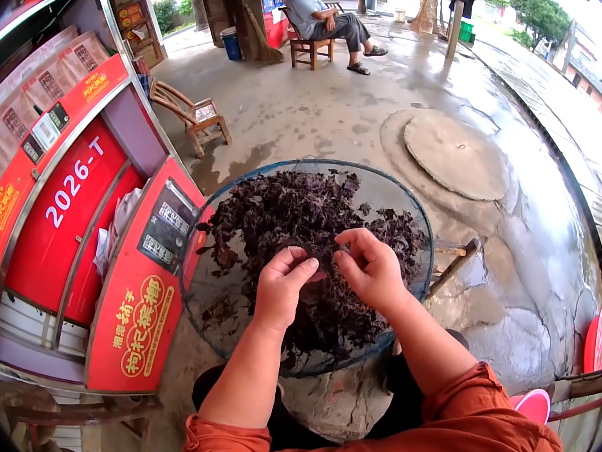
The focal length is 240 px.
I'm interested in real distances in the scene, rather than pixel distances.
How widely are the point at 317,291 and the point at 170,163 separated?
0.748 meters

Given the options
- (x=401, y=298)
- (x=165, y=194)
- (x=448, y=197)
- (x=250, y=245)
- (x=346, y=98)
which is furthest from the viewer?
(x=346, y=98)

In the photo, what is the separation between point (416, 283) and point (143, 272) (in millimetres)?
847

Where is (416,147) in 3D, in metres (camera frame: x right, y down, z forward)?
(0.701, -0.475, 1.301)

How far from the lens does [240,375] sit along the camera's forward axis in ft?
0.965

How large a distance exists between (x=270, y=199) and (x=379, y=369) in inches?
28.70

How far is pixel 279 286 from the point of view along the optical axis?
12.55 inches

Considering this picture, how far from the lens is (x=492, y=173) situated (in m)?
1.179

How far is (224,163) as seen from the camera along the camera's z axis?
52.47 inches

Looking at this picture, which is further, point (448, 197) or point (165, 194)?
point (448, 197)

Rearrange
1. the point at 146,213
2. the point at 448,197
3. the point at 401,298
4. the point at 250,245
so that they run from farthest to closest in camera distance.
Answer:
the point at 448,197 > the point at 146,213 > the point at 250,245 > the point at 401,298

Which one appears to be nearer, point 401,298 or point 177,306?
point 401,298

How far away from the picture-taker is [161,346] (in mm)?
763

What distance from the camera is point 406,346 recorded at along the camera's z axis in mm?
316

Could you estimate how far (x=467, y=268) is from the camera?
96.1 cm

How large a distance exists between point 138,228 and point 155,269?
6.67 inches

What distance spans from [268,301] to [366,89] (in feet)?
6.817

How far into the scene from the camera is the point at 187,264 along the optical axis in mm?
928

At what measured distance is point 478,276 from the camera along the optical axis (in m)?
0.939

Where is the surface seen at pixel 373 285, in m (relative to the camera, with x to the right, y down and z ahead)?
(0.098, 0.082, 0.312)

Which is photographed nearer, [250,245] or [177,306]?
[250,245]

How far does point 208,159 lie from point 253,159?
11.77 inches

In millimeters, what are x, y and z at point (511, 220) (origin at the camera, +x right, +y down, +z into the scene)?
(1302, -22, 1074)
